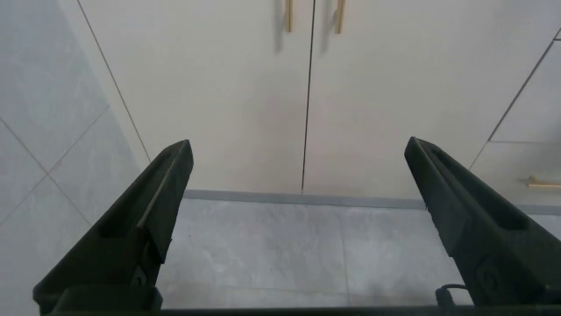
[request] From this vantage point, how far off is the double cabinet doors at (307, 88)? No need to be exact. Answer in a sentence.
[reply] From where the picture was taken, the double cabinet doors at (307, 88) are about 0.57 m away.
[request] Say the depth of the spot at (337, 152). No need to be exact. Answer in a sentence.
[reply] The depth at the spot at (337, 152) is 0.68 m.
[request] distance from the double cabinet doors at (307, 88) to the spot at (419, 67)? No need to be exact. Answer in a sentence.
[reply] The direct distance between the double cabinet doors at (307, 88) and the spot at (419, 67) works out to 0.21 m.
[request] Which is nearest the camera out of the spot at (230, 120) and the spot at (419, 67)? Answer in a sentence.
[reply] Of the spot at (230, 120) and the spot at (419, 67), nearest the camera position is the spot at (419, 67).
